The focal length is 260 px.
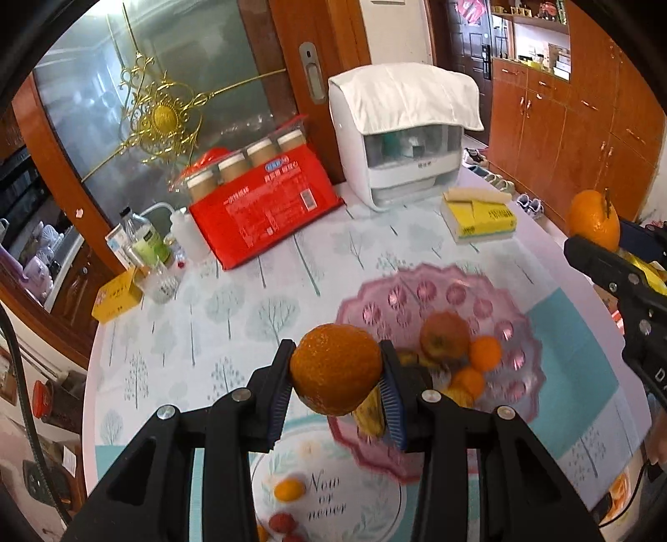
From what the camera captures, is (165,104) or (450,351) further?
(165,104)

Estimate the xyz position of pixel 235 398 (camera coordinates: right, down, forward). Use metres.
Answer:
(-0.031, 0.037, 0.072)

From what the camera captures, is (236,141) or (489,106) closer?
(236,141)

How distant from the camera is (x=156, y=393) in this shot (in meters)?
0.356

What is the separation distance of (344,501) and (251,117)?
74.1 centimetres

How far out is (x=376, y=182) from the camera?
45.8 cm

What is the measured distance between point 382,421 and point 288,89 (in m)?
0.646

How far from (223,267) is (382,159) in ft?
1.240

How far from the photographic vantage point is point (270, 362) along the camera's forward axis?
1.209 feet

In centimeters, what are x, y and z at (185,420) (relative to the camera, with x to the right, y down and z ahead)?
(-4.7, 4.5, 6.5)

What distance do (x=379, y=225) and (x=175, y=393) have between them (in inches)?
19.91

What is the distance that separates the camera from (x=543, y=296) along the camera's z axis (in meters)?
0.333

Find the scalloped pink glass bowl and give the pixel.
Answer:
(517, 316)

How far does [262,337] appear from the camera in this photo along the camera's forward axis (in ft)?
1.308

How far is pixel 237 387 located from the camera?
1.147ft

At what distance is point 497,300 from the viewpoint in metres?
0.293

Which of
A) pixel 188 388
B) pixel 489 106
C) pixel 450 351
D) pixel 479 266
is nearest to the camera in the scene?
pixel 450 351

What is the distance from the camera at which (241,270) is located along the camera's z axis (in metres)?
0.503
